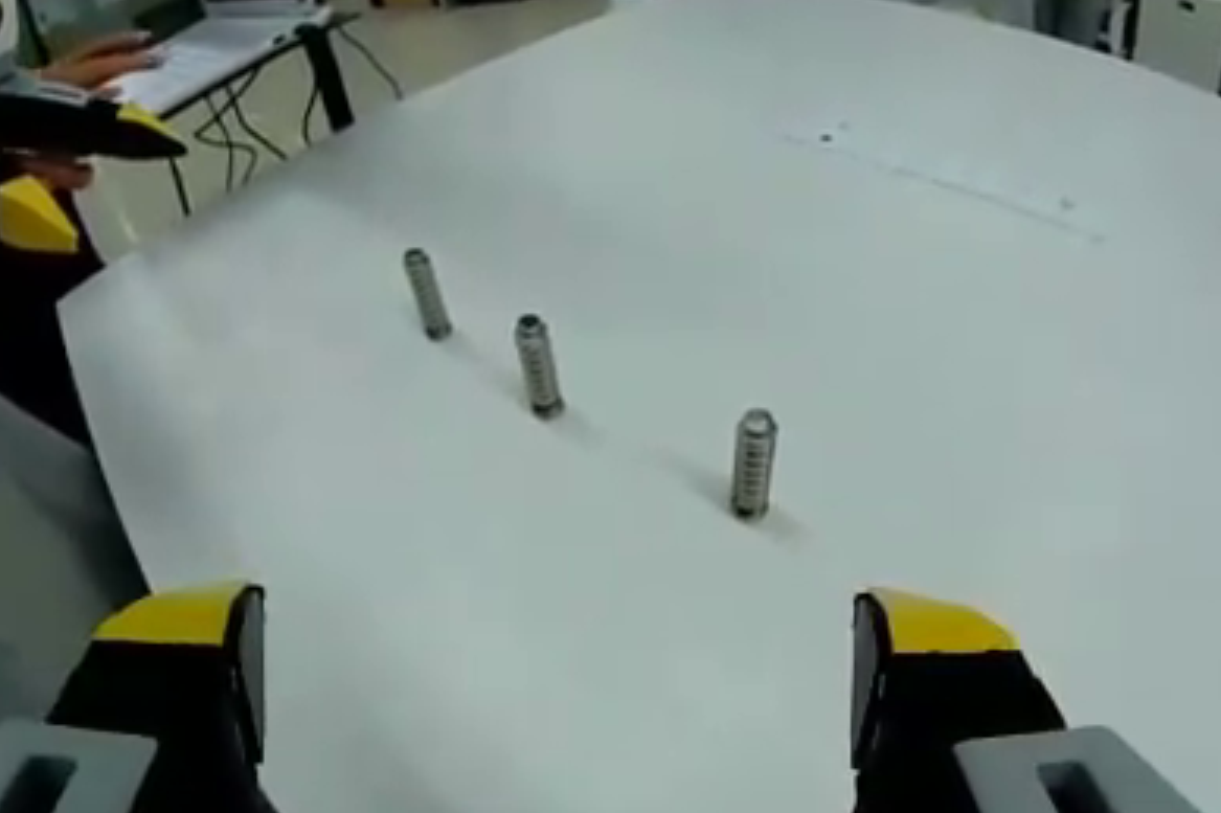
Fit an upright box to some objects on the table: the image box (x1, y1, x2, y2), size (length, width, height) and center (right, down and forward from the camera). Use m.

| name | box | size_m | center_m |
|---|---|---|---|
| metal spring | [731, 408, 778, 521] | [0.015, 0.009, 0.056] | [0.057, 0.027, 0.263] |
| metal spring | [515, 314, 565, 417] | [0.014, 0.013, 0.055] | [-0.033, -0.016, 0.316] |

